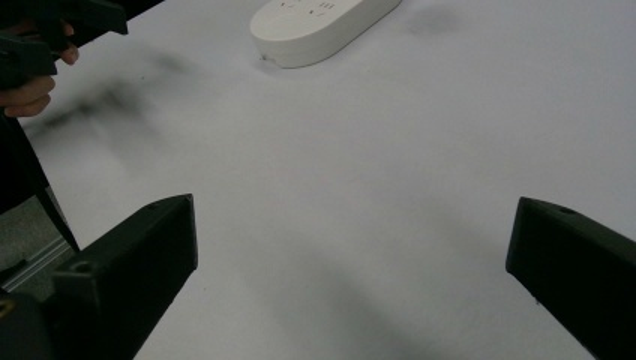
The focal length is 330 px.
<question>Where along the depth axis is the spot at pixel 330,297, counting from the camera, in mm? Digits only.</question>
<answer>175</answer>
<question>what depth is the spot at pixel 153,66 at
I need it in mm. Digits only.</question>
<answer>385</answer>
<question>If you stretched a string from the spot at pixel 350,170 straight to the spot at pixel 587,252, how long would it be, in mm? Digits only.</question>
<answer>158</answer>
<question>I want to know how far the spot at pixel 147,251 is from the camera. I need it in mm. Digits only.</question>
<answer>69</answer>
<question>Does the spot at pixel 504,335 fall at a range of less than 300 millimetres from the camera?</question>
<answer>Yes</answer>
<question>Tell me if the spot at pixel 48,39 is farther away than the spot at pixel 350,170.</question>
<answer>Yes</answer>
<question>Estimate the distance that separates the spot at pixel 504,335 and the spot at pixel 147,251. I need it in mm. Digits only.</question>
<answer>153</answer>
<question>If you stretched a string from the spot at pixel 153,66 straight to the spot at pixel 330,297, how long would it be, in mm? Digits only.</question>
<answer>353</answer>
